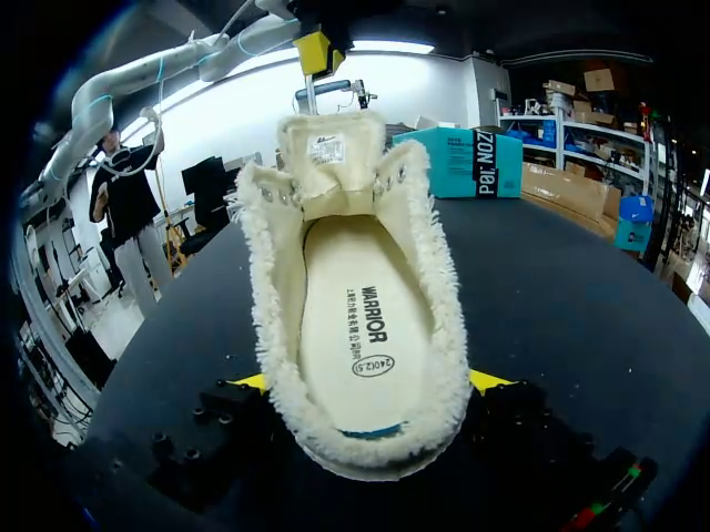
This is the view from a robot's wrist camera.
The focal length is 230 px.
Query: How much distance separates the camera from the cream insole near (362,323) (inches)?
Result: 4 in.
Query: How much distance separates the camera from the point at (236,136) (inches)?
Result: 94 in.
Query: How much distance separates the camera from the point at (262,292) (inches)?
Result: 3 in.
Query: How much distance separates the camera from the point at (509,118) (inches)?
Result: 91 in.
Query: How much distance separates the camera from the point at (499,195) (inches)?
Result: 17 in.
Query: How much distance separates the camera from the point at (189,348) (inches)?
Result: 5 in.
